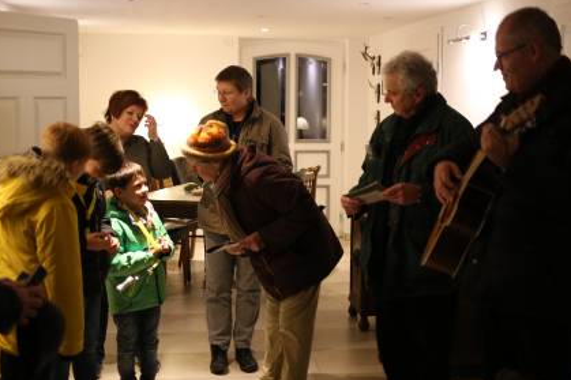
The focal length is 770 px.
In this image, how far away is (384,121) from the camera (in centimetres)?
318

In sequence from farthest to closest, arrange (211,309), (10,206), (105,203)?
(211,309), (105,203), (10,206)

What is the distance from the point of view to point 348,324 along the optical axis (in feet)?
16.2

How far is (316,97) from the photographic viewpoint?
351 inches

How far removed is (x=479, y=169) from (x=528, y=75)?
12.2 inches

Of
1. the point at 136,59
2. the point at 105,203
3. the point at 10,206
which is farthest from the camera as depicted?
the point at 136,59

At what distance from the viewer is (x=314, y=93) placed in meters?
8.91

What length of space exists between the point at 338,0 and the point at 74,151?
9.84 feet

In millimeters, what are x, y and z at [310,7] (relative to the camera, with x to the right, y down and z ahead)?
(180, -1339, 5656)

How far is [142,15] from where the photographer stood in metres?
6.40

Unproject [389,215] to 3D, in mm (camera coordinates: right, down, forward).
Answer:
(408, 102, 3027)

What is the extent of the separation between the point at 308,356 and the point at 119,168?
112 centimetres

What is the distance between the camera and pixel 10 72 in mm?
4971

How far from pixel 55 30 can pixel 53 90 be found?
401 mm

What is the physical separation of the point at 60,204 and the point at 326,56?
660cm

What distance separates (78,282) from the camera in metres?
2.58

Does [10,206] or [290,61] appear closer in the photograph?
[10,206]

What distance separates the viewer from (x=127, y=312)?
3193 mm

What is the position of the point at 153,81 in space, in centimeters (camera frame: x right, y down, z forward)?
(-146, -121, 855)

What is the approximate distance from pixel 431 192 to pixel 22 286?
151 cm

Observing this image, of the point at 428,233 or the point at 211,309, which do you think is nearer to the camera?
the point at 428,233

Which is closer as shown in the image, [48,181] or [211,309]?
[48,181]

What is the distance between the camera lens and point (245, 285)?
394 cm
